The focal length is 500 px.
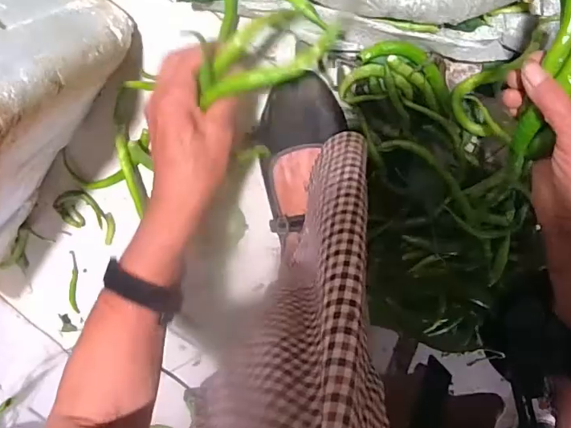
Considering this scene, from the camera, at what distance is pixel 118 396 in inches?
13.42

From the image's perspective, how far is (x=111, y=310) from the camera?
0.35 m

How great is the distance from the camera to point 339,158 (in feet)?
1.07

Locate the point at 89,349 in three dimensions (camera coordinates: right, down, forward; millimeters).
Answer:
(-146, 104, 342)

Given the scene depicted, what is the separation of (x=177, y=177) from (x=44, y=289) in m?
0.48

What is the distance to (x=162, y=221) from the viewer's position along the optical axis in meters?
0.37

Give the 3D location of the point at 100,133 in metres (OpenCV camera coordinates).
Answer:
(-0.210, -0.092, 0.531)

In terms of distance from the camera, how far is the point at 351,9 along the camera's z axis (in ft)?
1.29

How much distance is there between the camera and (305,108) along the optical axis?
0.45 meters

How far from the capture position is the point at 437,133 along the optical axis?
0.46 m

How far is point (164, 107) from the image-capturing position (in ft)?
1.17

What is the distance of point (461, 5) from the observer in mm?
372

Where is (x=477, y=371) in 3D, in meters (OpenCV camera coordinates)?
(0.288, 0.230, 0.665)
